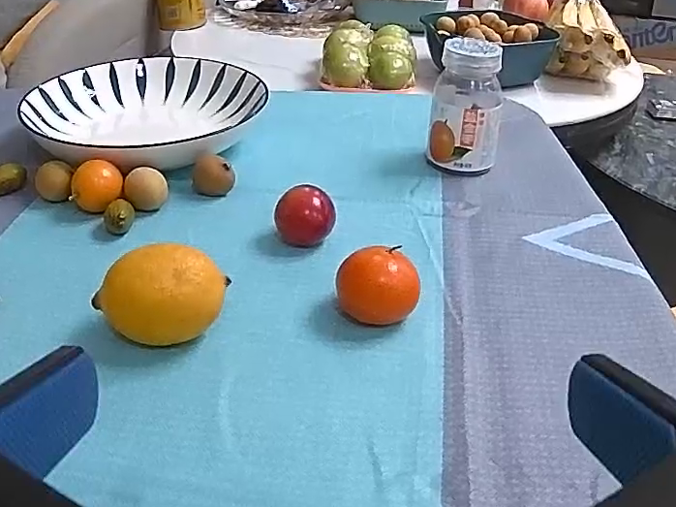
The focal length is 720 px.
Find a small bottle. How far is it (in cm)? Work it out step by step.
Location: (467, 120)
Edges: (456, 174), (477, 40)
Span in the image = sqrt((477 - 456)^2 + (174 - 40)^2) = 136 px
Real span: about 9.2 cm
Distance from the camera = focal length * real span / span in the image = 720 * 9.2 / 136 = 48.7 cm
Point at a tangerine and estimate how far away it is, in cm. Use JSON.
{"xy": [377, 285], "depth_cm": 33.1}
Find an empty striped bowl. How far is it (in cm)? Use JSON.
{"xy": [144, 110], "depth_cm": 55.8}
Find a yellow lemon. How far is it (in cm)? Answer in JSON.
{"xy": [162, 295], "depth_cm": 30.3}
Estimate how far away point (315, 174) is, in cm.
48.4
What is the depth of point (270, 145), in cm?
52.0
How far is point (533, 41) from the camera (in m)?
0.948
